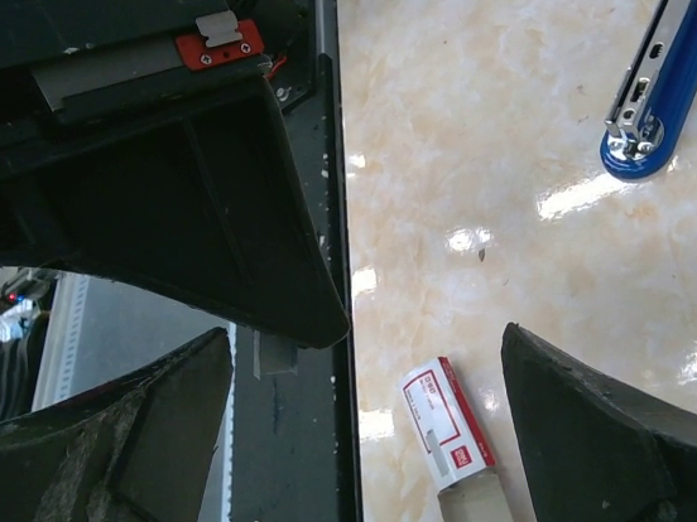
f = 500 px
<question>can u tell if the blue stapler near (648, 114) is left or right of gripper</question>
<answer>Right</answer>
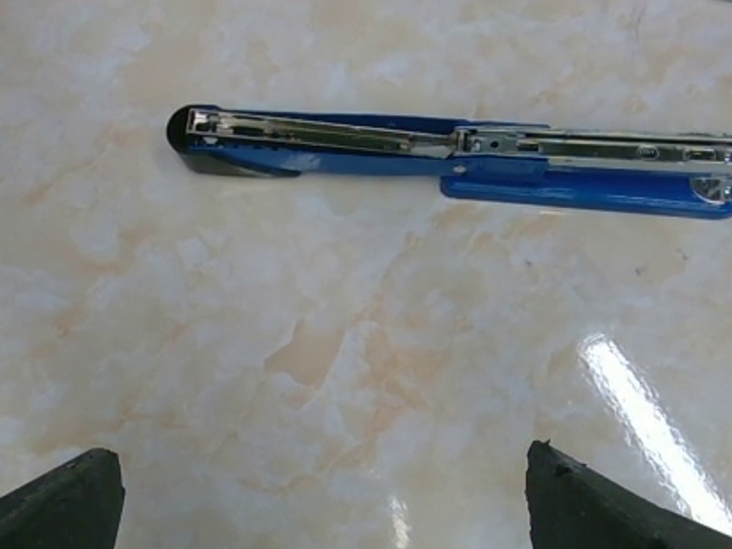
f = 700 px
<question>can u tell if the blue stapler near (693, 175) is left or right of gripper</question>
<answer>Right</answer>
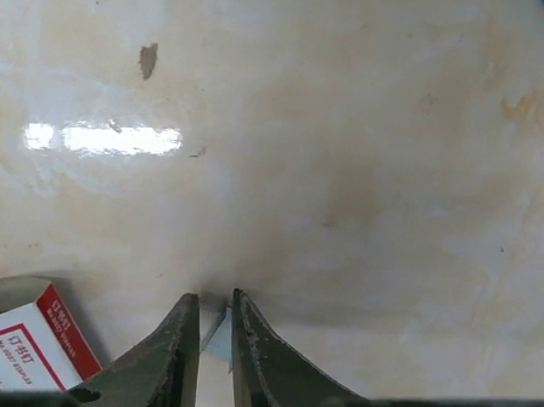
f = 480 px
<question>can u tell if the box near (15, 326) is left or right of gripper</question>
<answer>Left</answer>
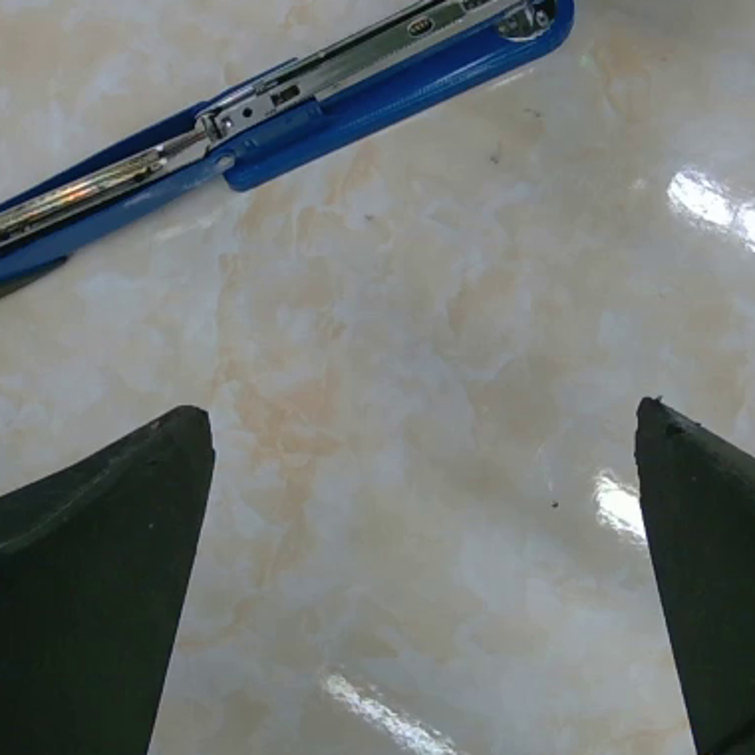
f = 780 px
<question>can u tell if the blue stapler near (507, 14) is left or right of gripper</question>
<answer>Right</answer>
